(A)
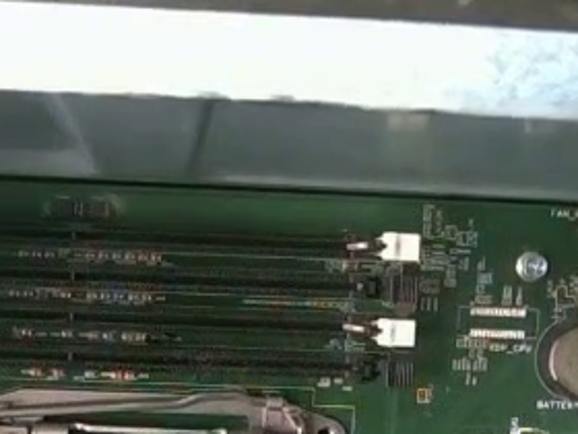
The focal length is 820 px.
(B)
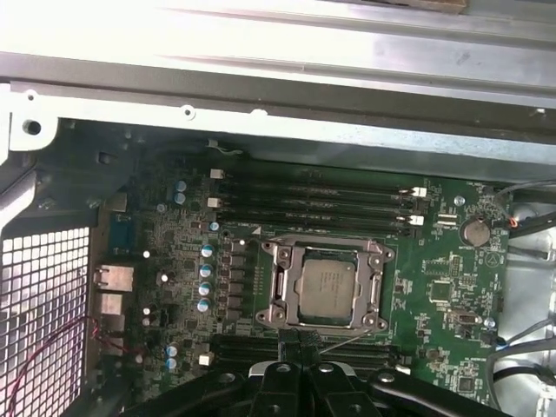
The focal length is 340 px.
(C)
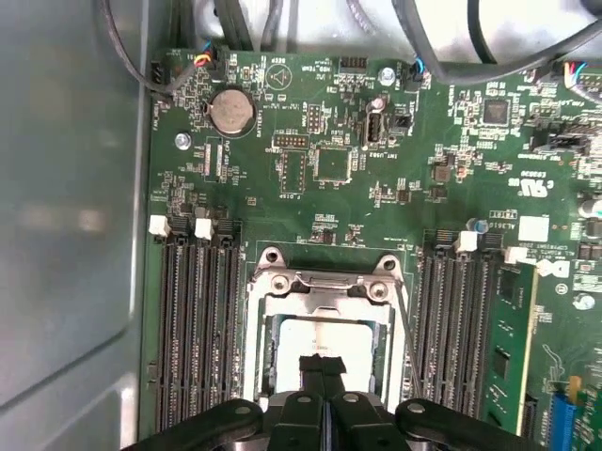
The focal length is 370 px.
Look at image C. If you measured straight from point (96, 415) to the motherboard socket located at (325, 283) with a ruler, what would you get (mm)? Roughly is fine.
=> 118
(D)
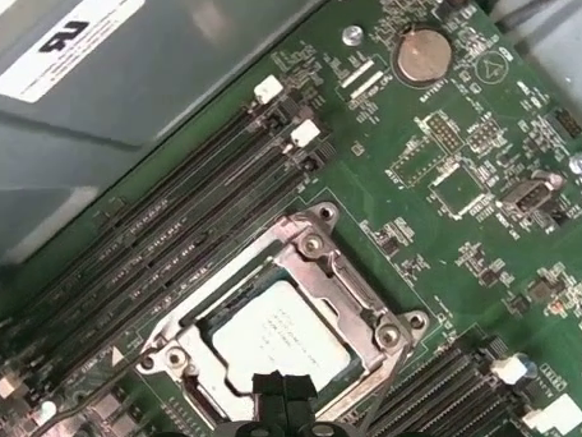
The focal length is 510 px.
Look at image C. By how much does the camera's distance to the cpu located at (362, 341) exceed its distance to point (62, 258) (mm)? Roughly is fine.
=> 46
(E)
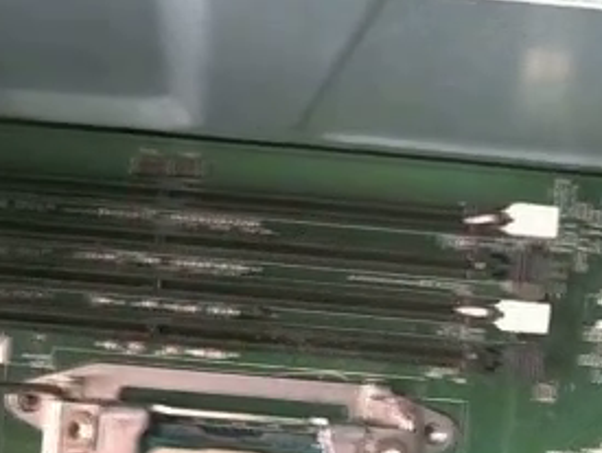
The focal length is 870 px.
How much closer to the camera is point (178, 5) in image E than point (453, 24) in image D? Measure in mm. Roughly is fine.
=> 83
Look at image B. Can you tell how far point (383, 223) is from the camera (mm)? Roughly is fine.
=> 269
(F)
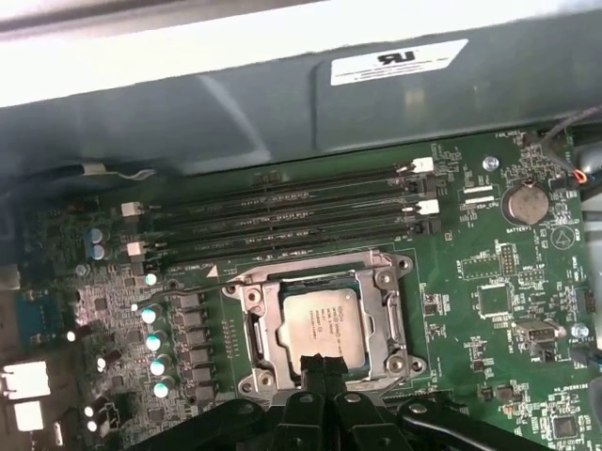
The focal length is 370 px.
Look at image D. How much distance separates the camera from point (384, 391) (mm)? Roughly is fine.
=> 211
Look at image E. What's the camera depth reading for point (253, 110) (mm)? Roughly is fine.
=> 176
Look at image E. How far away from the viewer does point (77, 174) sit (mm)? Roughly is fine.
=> 201
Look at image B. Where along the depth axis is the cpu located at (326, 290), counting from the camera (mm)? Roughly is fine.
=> 263
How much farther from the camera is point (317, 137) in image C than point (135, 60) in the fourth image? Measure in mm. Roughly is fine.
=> 62
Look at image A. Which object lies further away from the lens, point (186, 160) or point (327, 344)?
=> point (327, 344)
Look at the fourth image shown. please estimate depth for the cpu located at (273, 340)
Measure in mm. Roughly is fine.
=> 200
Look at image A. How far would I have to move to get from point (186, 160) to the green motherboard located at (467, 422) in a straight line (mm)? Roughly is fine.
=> 106
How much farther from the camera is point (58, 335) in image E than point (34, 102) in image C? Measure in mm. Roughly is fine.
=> 87
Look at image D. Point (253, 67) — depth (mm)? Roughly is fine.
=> 201
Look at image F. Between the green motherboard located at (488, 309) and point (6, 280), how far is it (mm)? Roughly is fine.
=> 253
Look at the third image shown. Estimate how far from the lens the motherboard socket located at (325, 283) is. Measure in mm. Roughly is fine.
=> 177
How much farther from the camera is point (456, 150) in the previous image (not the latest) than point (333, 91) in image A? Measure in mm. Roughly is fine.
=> 138
